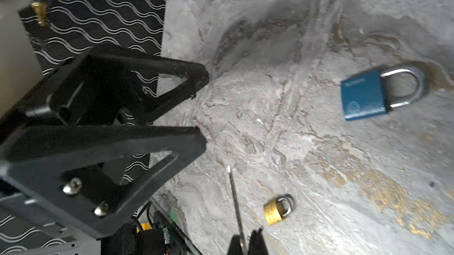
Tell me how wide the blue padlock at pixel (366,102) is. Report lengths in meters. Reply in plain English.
The width of the blue padlock at pixel (366,102) is 0.035 m.

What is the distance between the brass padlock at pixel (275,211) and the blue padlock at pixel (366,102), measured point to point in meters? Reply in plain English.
As the crow flies, the brass padlock at pixel (275,211) to the blue padlock at pixel (366,102) is 0.153 m.

